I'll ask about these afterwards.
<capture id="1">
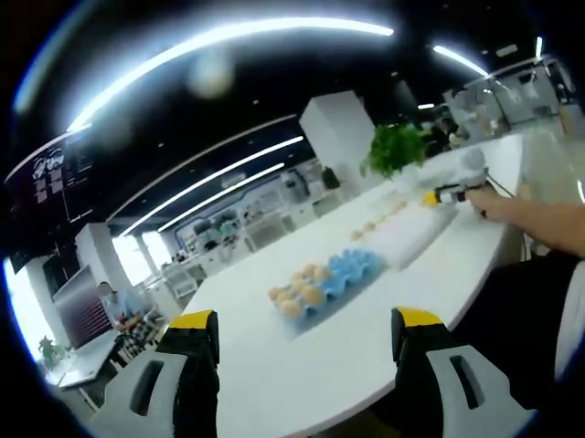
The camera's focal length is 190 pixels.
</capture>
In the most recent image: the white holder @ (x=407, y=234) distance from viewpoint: 410 millimetres.
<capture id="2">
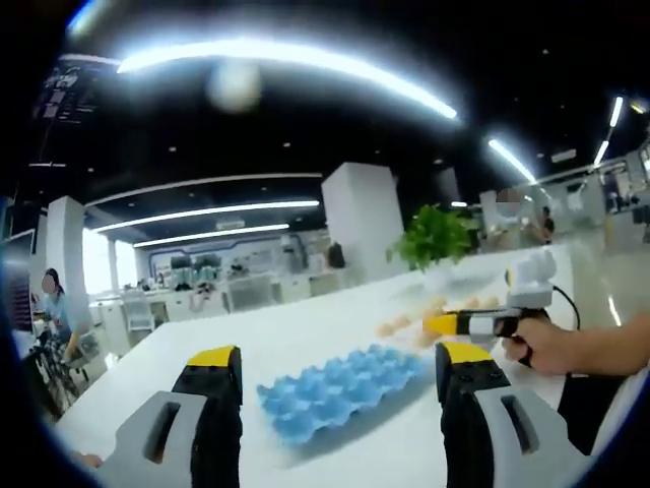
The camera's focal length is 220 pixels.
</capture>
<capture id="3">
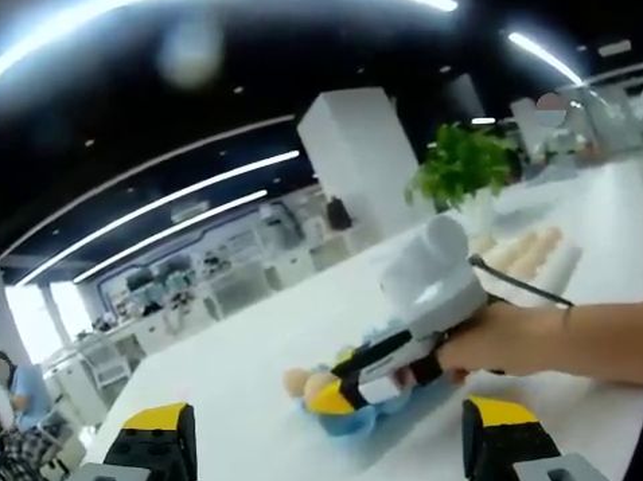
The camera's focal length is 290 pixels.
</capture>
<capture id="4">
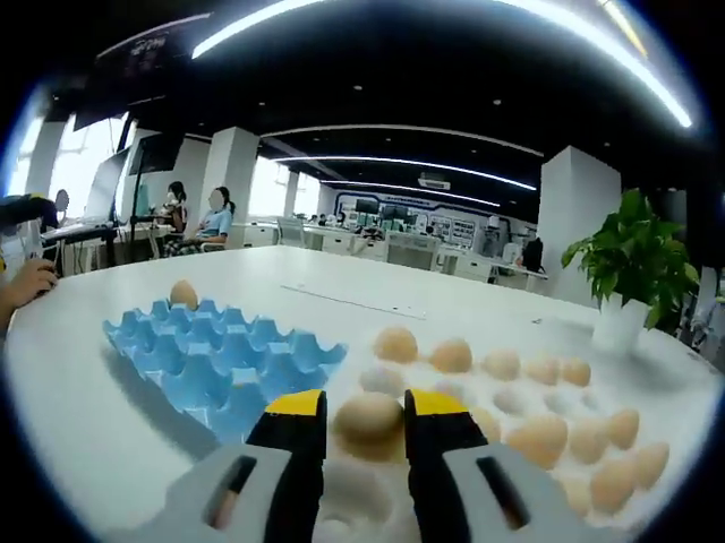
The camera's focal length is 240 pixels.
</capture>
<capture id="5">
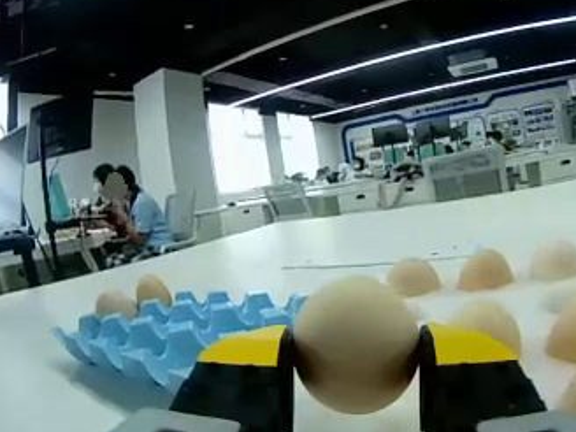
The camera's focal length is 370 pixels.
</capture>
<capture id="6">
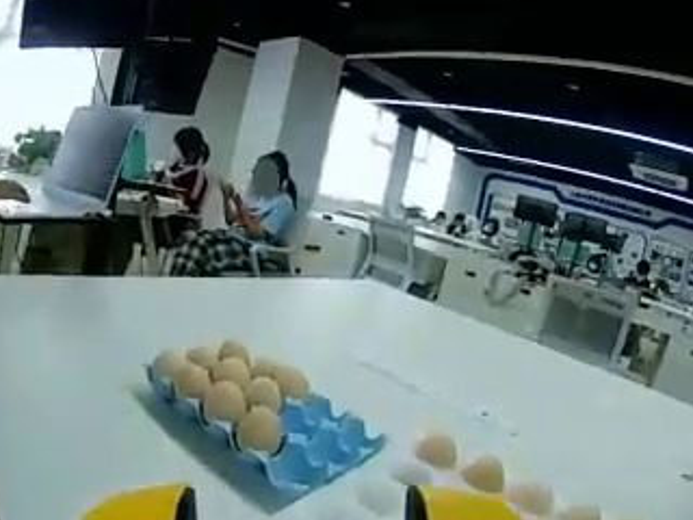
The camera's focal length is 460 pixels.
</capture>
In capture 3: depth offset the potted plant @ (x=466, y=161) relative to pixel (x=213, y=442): 454 millimetres.
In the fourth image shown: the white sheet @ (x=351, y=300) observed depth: 455 millimetres.
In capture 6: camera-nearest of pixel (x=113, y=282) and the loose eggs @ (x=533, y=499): The loose eggs @ (x=533, y=499).
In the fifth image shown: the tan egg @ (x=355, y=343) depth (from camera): 97 millimetres.
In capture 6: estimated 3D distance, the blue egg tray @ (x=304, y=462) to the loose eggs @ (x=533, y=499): 210 millimetres.
